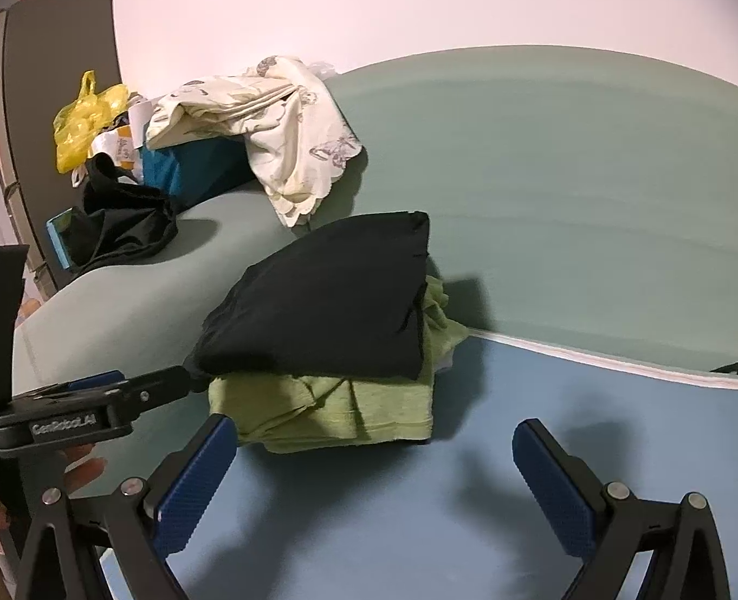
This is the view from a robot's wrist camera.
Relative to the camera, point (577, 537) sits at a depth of 2.2 inches.
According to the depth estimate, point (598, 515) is 2.0 inches from the camera.
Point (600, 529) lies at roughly 1.9 inches from the camera.
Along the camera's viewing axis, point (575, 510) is 2.3 inches out.
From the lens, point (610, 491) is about 2.2 inches away.
